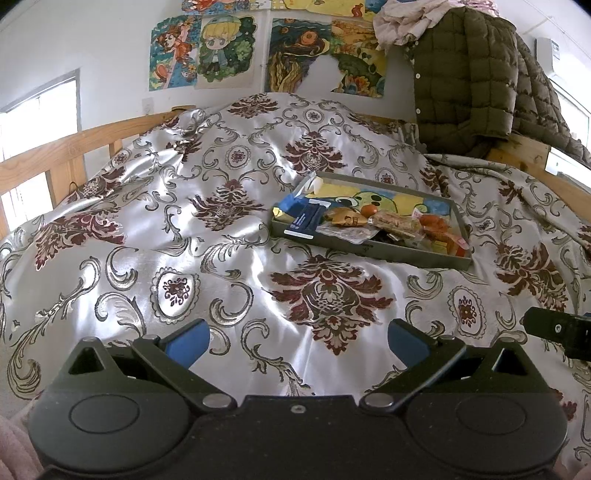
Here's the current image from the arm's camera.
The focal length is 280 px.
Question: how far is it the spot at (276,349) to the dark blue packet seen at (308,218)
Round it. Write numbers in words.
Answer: Twenty-six centimetres.

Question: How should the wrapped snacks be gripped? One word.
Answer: Gently

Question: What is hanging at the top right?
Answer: An olive quilted jacket

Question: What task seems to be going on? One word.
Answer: Sorting

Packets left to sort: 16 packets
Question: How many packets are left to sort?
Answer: There are 16 packets left to sort.

